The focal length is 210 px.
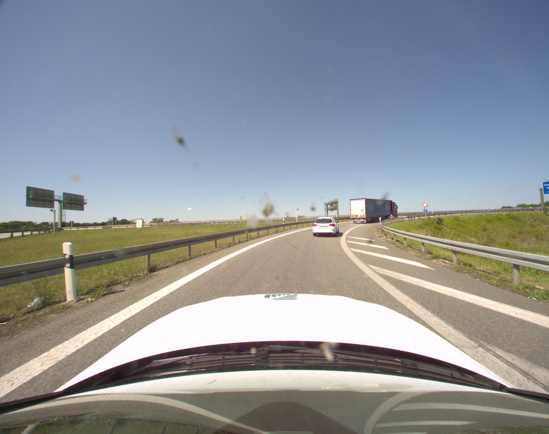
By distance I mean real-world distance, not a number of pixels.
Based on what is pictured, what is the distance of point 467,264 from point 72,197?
7682 cm

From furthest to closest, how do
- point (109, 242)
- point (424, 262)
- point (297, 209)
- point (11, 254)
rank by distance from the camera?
point (297, 209) → point (109, 242) → point (11, 254) → point (424, 262)

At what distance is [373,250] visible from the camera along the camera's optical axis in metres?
9.36

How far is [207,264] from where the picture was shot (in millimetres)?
6585

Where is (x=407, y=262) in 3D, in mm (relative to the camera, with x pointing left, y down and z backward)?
(-4367, 1545, -6950)

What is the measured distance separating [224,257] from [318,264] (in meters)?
3.49

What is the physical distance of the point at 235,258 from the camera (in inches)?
296

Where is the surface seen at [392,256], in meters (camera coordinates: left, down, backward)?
(-4.40, 1.54, -7.91)

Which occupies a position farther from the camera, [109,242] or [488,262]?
[109,242]

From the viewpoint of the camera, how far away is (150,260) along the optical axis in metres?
7.28

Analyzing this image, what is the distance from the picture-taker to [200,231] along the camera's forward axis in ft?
74.1

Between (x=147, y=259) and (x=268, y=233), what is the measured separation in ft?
38.2

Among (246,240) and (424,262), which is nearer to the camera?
(424,262)

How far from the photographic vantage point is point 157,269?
237 inches

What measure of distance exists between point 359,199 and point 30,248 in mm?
34111

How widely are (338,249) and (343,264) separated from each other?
10.6 ft

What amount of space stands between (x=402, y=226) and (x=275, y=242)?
24522mm

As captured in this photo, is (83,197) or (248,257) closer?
(248,257)

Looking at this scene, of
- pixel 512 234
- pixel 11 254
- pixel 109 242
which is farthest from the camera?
pixel 512 234

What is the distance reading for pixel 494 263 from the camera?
6.29m

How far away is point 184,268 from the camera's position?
6.05 m

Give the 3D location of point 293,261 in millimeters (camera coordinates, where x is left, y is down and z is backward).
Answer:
(-534, 1541, -7060)

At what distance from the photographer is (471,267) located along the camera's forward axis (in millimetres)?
6250
